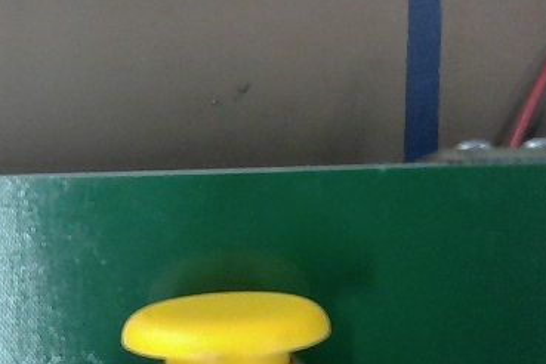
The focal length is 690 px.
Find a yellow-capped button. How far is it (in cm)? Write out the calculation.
Location: (228, 341)
Edges: (122, 340), (323, 340)
Span in pixels = 323 − 122 = 201 px
Actual span ≈ 4.0 cm
Distance = focal length × actual span / span in pixels = 690 × 4.0 / 201 = 13.7 cm
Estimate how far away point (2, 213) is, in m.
0.156
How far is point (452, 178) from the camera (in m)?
0.147
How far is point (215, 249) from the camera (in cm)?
15.2
